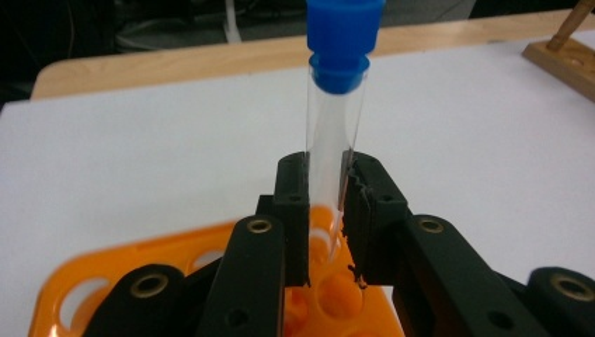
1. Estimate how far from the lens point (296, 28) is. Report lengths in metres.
About 1.70 metres
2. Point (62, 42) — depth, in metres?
About 1.08 metres
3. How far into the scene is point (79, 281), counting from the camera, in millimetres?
About 114 millimetres
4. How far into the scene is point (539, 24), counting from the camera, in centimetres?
About 46 centimetres
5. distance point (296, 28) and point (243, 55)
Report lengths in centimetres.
About 150 centimetres
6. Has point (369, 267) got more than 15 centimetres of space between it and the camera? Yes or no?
No
